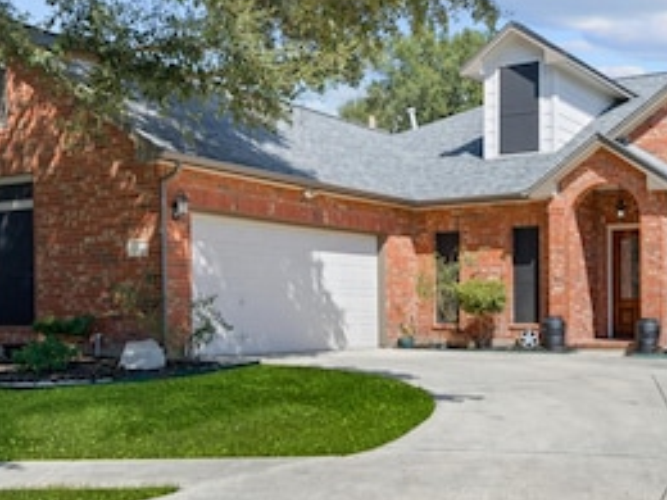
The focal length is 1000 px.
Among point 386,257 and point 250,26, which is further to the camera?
point 386,257

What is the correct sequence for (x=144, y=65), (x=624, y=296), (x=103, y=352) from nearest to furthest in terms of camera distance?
(x=144, y=65), (x=103, y=352), (x=624, y=296)

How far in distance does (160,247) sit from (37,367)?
2631 mm

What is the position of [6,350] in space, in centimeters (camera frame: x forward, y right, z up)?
(1826, -562, -176)

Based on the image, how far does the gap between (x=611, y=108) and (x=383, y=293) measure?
7227mm

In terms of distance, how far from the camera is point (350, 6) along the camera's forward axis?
41.2 feet

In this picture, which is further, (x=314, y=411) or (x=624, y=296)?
(x=624, y=296)

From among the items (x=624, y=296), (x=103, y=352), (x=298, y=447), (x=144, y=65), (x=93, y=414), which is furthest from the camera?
(x=624, y=296)

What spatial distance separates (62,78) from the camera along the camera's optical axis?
1550 cm

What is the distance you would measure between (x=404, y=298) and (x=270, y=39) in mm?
6941

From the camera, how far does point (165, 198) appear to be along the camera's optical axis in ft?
55.0

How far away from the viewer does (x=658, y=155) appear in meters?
19.6

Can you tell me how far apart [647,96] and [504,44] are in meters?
3.42

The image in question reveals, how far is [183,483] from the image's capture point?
8275 millimetres

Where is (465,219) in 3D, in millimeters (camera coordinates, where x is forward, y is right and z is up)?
(21620, 2880, 670)

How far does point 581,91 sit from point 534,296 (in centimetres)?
540

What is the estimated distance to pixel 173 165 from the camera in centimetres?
1670

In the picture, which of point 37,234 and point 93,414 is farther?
point 37,234

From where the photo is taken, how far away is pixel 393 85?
51.8m

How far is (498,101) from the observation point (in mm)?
22702

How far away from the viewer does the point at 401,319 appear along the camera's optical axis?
21.9 metres

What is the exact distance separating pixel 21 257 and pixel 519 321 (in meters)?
9.73

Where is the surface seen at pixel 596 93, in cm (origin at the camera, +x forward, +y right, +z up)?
(2322, 620, 370)
